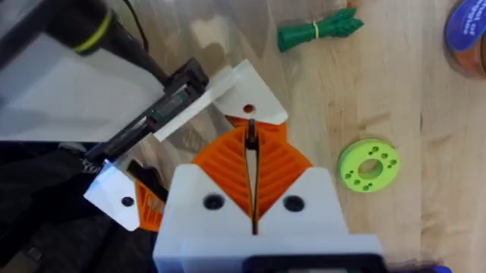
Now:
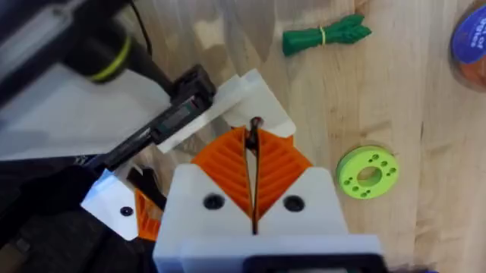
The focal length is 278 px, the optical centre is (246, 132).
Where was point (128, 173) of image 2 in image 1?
[128, 164]
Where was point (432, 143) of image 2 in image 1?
[432, 134]
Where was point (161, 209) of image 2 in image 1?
[161, 200]
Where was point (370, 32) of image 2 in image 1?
[362, 24]
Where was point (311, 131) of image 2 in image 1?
[310, 126]
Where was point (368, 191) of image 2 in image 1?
[370, 184]
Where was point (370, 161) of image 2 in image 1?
[370, 153]
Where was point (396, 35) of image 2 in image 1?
[390, 27]
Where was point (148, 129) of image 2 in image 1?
[144, 117]
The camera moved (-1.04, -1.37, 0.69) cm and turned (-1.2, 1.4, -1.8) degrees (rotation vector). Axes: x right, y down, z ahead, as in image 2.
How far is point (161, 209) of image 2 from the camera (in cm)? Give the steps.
In image 1: (161, 200)
Lens distortion: small
With the camera's turn undone = (161, 200) rotated by (1.2, -1.4, 1.8) degrees = (152, 192)
Disparity in y = 192 - 209 = -17 px
Pixels from centre = 192 - 132 = 60 px
Depth = (focal length * move down - pixels from centre * move ahead) / disparity = (278 * (-1.37) - 60 * 0.69) / (-17) = (-380.86 - 41.4) / (-17) = -422.26 / (-17) = 24.8 cm
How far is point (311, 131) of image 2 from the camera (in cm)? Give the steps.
In image 1: (310, 126)
Lens distortion: small
With the camera's turn undone = (310, 126) rotated by (1.2, -1.4, 1.8) degrees = (303, 122)
Disparity in y = 122 - 131 = -9 px, too small to triangulate
Estimated depth: about 41.0 cm
